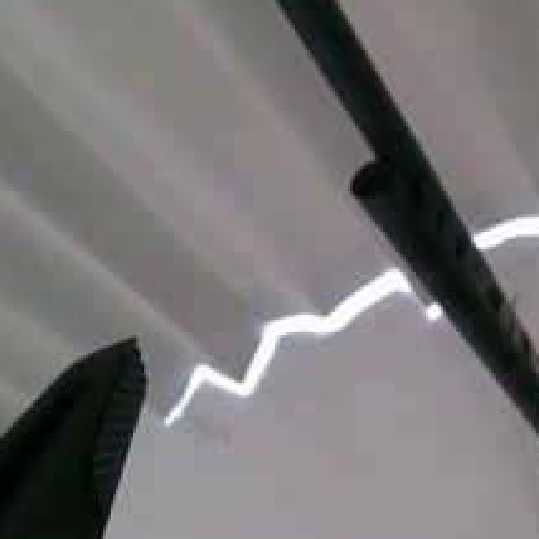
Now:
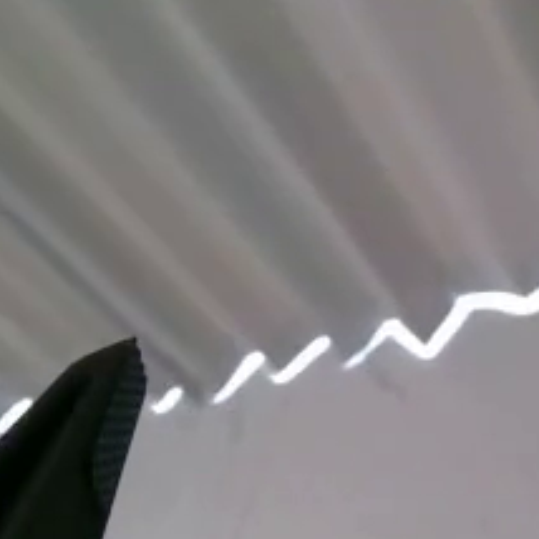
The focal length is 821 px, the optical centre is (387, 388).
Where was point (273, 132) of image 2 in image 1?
[24, 199]
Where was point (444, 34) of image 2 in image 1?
[179, 70]
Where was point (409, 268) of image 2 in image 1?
[206, 309]
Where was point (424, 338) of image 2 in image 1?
[238, 376]
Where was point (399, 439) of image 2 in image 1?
[234, 484]
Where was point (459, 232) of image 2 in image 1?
[247, 264]
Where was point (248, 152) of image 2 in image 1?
[2, 225]
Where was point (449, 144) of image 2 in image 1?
[214, 179]
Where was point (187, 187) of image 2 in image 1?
out of view
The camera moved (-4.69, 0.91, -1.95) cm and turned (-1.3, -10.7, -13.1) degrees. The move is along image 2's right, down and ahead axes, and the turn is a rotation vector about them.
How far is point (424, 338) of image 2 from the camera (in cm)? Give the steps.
Match in image 1: (238, 376)
Lens distortion: small
Corrected for the turn = (238, 376) rotated by (1.3, 10.7, 13.1) degrees = (400, 342)
Parallax in x = 400 - 424 = -24 px
Pixels from centre = 400 - 387 = 13 px
Depth = (focal length * move right - pixels from centre * move ahead) / parallax = (821 * (-4.69) - 13 * (-1.95)) / (-24) = (-3850.49 - (-25.35)) / (-24) = -3825.14 / (-24) = 159.4 cm
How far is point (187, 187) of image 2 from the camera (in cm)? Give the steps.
Match in image 1: out of view, so can't triangulate
Estimated depth: about 137.3 cm
